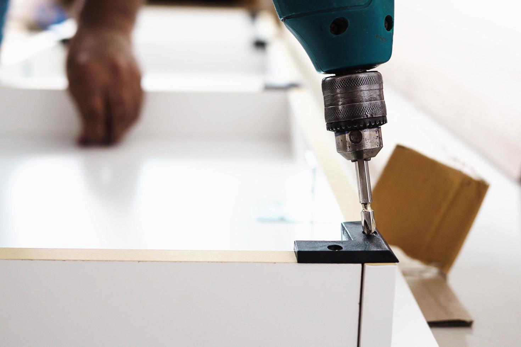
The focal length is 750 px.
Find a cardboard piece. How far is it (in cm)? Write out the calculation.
Location: (428, 226)
Endpoints: (415, 151), (444, 324)
Span in pixels = √((444 − 415)² + (324 − 151)²) = 175 px
Actual span ≈ 12.9 cm
Depth = focal length × actual span / span in pixels = 750 × 12.9 / 175 = 55.3 cm
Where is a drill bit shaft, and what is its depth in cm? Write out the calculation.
Location: (365, 196)
Endpoints: (361, 159), (369, 234)
Span in pixels = √((369 − 361)² + (234 − 159)²) = 75 px
Actual span ≈ 4.4 cm
Depth = focal length × actual span / span in pixels = 750 × 4.4 / 75 = 44.0 cm
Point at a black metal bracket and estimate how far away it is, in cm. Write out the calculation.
Location: (347, 248)
Endpoints: (295, 250), (388, 246)
Span in pixels = √((388 − 295)² + (250 − 246)²) = 93 px
Actual span ≈ 5.2 cm
Depth = focal length × actual span / span in pixels = 750 × 5.2 / 93 = 41.9 cm
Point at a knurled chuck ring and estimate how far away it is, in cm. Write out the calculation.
Location: (353, 101)
Endpoints: (324, 106), (383, 96)
Span in pixels = √((383 − 324)² + (106 − 96)²) = 60 px
Actual span ≈ 3.3 cm
Depth = focal length × actual span / span in pixels = 750 × 3.3 / 60 = 41.2 cm
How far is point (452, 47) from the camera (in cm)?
69.4
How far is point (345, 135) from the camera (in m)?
0.42
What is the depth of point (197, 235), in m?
0.55
